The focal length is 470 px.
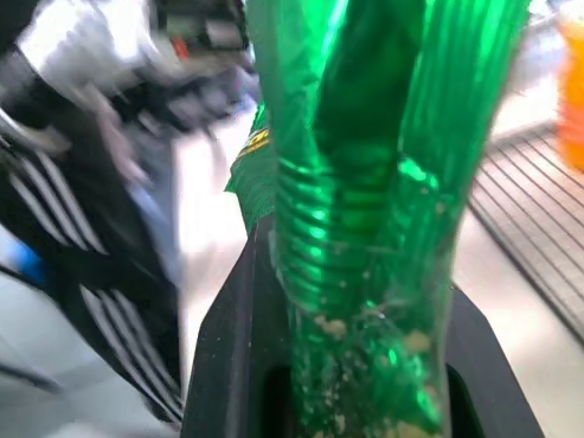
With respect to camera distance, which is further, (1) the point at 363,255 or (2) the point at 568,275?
(2) the point at 568,275

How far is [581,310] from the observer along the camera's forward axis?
0.281 m

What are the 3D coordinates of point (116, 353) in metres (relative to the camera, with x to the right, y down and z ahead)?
(-0.336, 0.257, 0.897)

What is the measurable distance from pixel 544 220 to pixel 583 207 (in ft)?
0.096

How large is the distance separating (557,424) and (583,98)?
0.222m

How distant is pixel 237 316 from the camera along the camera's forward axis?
0.219 feet

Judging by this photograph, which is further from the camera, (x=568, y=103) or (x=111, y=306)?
(x=111, y=306)

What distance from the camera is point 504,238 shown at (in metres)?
0.345

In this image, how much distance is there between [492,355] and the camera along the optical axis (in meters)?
0.067

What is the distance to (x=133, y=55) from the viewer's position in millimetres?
311

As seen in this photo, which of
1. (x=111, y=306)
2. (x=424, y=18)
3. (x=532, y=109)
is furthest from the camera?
(x=111, y=306)

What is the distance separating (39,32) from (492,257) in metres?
0.352

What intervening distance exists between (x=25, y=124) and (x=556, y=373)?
38.5cm

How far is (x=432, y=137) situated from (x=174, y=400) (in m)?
0.996

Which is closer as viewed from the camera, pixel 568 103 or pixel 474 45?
pixel 474 45

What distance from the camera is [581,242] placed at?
0.320 metres

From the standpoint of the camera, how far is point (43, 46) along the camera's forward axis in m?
0.308

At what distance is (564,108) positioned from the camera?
13.74 inches

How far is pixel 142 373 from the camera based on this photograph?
36.00 inches

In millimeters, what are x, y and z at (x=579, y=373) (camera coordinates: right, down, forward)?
(151, 81, 253)

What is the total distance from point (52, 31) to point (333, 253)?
327 mm

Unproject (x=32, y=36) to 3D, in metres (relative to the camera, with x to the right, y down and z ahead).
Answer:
(-0.184, -0.130, 0.317)

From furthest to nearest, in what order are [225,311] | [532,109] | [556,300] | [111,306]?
[111,306] > [532,109] > [556,300] > [225,311]
